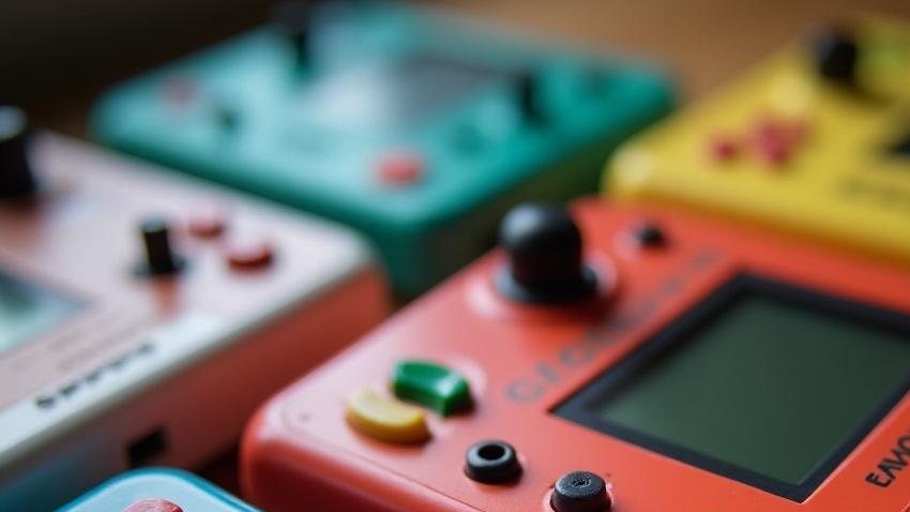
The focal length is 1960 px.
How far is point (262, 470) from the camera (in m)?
0.28
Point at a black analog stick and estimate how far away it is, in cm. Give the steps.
Location: (543, 257)
Opposite edges: (516, 206), (566, 302)
Size in the image = √((566 − 516)² + (302 − 206)²) = 108 px
Physical size ≈ 1.7 cm
Distance = focal length × physical size / size in the image = 1960 × 1.7 / 108 = 30.9 cm
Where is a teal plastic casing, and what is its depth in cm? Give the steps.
Location: (385, 117)
Opposite edges: (92, 117), (653, 121)
Size in the image = √((653 − 92)² + (121 − 117)²) = 561 px
Physical size ≈ 10.6 cm
Distance = focal length × physical size / size in the image = 1960 × 10.6 / 561 = 37.0 cm
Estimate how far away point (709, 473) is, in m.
0.26
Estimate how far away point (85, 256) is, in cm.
31.7
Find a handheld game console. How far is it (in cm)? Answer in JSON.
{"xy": [682, 456], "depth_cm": 26.6}
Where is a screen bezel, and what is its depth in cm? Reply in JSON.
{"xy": [719, 306], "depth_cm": 30.3}
